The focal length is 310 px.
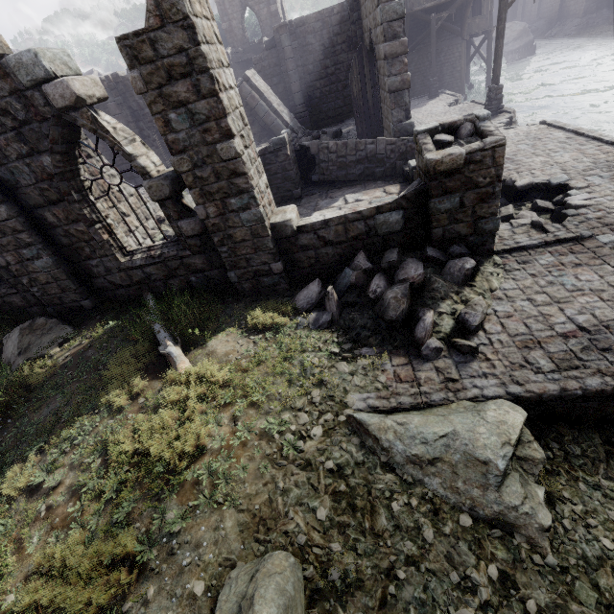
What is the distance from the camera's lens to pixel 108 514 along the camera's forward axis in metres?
3.99

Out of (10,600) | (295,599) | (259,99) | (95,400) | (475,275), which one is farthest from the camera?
(259,99)

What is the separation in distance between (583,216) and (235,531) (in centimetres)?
945

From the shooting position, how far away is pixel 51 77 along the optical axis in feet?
17.6

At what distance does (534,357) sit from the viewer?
4.75 m

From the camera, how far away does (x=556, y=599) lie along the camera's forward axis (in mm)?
2969

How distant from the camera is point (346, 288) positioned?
262 inches

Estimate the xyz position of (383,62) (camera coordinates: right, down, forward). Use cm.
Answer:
(272, -872, 1096)

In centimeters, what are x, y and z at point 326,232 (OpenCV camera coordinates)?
(45, -169, 700)

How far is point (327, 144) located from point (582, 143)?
8.57m

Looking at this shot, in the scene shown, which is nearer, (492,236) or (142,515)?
(142,515)

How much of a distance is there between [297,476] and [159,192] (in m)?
6.10

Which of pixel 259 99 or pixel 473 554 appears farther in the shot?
pixel 259 99

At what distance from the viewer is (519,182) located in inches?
364

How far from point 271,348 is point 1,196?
21.8 ft

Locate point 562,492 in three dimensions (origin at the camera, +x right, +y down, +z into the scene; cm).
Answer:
(312, 227, 375)

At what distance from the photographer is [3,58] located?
5.27m

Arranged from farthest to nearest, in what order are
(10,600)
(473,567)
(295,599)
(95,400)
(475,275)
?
(475,275), (95,400), (10,600), (473,567), (295,599)

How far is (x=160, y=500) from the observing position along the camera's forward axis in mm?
4000

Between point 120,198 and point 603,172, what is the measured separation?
575 inches

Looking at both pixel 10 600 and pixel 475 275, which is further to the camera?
pixel 475 275

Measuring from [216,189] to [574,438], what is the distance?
7.29 metres

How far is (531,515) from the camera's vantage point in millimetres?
3334
